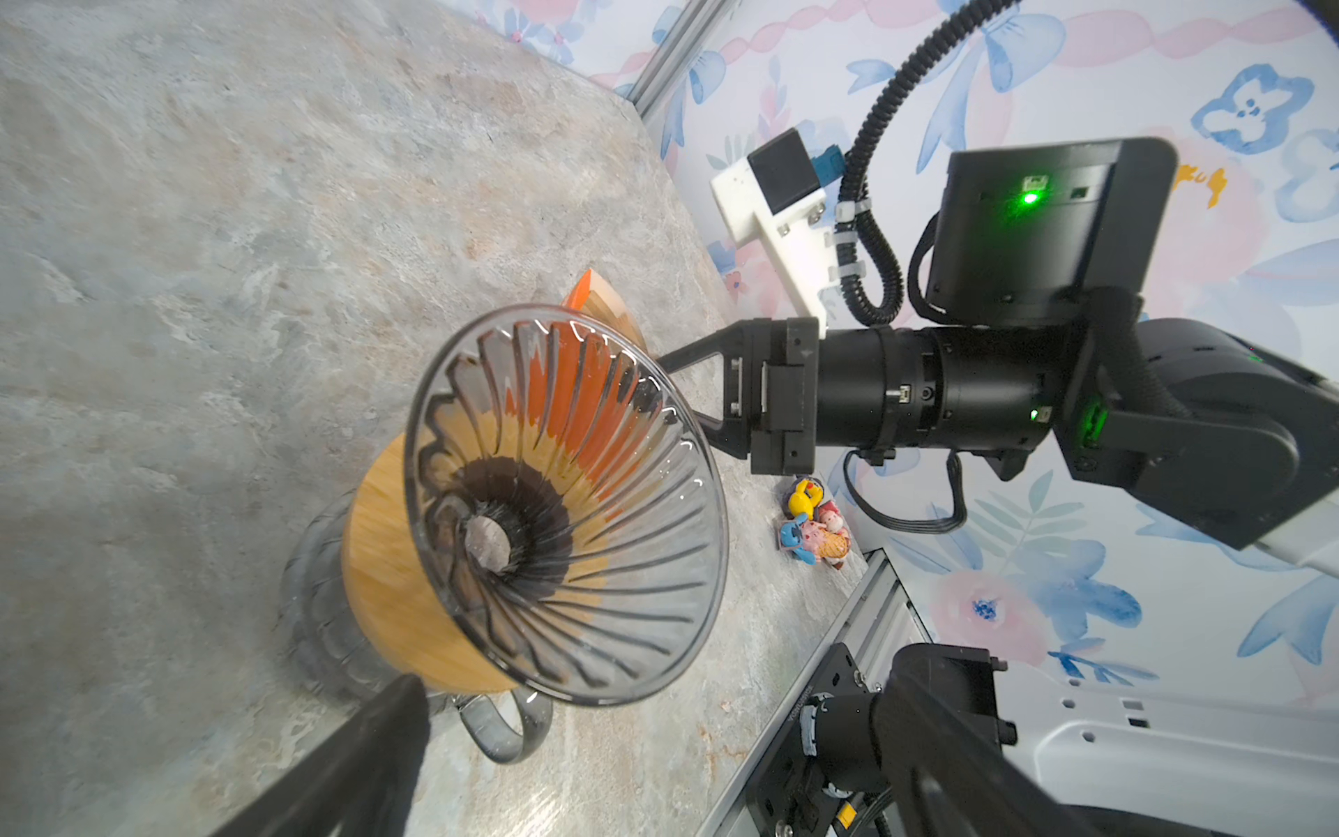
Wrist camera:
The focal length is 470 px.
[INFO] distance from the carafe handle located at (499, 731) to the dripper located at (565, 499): 0.110 m
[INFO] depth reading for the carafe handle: 0.218 m
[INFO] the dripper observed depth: 0.200 m
